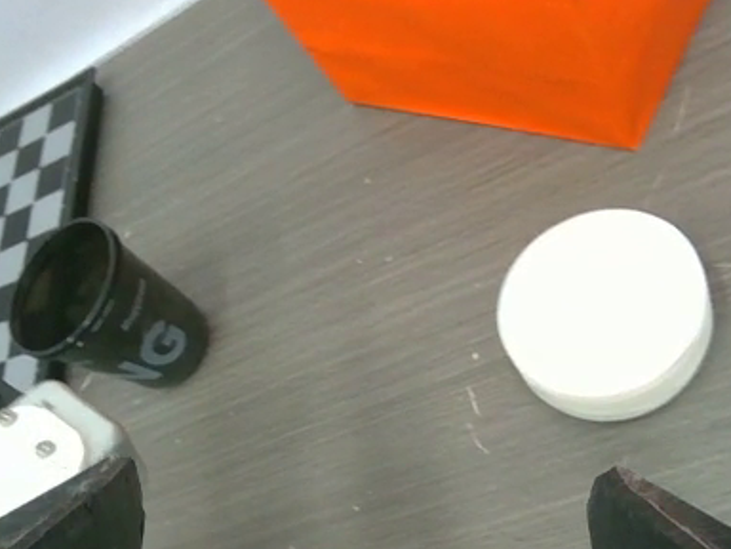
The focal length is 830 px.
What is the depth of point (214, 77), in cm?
64.3
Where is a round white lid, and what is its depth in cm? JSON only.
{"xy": [606, 288], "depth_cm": 37.0}
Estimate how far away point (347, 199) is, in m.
0.53
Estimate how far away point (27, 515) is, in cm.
11.5
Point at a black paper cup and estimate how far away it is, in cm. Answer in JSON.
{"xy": [101, 317], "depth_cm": 45.8}
